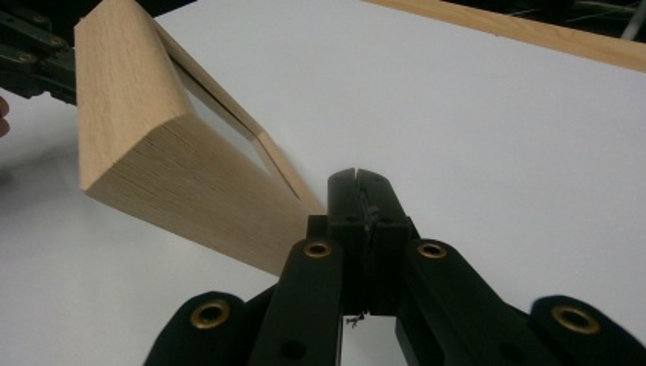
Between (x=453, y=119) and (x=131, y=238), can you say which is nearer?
(x=131, y=238)

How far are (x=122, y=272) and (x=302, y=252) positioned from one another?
0.167 meters

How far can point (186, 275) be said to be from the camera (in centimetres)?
18.4

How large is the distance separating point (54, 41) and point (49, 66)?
36 millimetres

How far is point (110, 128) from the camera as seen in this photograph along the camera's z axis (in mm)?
85

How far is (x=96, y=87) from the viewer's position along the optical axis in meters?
0.084

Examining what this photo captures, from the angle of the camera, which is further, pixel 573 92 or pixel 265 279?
pixel 573 92

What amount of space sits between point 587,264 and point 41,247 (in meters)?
0.313

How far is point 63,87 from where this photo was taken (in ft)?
0.558

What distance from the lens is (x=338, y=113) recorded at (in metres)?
0.269

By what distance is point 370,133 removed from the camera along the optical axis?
0.248 metres

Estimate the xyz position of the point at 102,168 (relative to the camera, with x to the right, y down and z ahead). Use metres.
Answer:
(-0.052, -0.003, 0.078)

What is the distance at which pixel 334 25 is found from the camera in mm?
383

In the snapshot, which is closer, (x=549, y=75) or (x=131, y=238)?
(x=131, y=238)

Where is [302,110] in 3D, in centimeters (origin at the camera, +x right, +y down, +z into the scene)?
(-1.7, -6.0, 27.8)

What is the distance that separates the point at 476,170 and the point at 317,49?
214mm

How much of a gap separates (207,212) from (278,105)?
0.202 m

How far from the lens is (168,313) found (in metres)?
0.171

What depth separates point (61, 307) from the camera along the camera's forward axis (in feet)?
0.588

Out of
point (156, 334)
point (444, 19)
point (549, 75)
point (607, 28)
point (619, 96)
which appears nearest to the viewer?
point (156, 334)

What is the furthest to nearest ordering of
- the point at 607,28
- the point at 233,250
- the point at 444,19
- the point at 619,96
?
the point at 607,28, the point at 444,19, the point at 619,96, the point at 233,250

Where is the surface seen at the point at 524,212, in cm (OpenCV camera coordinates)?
(11.5, 1.7, 18.8)

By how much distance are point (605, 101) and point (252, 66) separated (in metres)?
0.303
